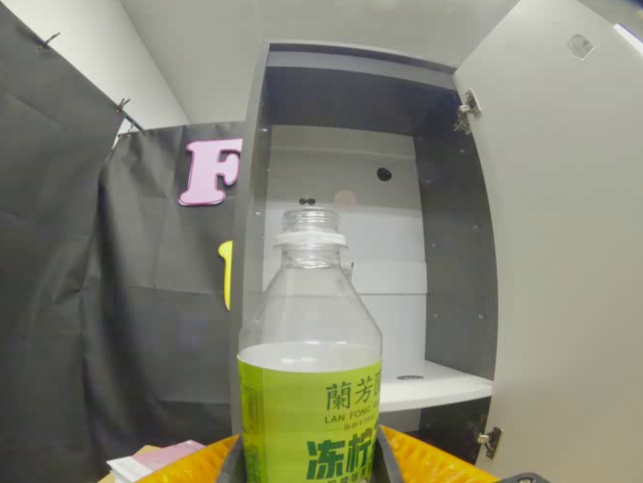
> So how far away from us is point (323, 70) in this picture? Give it in millimetres. Just the number.
496
> Distance, point (323, 70) to point (335, 464)? Give it in millimetres. Just the number.
608
> Estimate how far from the lens point (148, 117) is. Give it in millimetres. Just the number.
1984
> Distance to point (442, 223) exceeds distance to point (335, 464) by how much? Give it in millimetres. Just the number.
532
> Point (390, 114): less than 290 mm from camera? Write 1 for yes and 0 for no.
0
> Going by depth from the camera, is point (163, 93) the nearer one relative to point (418, 307)? Write 1 for yes and 0 for no.
0
> Distance between point (442, 223) and point (148, 117) please
Give it in millimetres. Just the number.
2339
